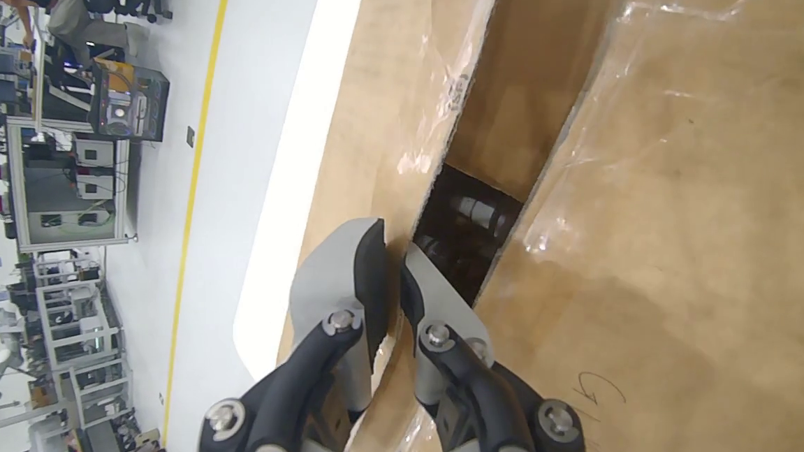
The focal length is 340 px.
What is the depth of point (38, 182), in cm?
246.7
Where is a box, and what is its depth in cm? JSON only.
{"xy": [130, 96], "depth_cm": 213.9}
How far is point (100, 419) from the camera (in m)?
3.677
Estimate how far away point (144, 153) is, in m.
2.629
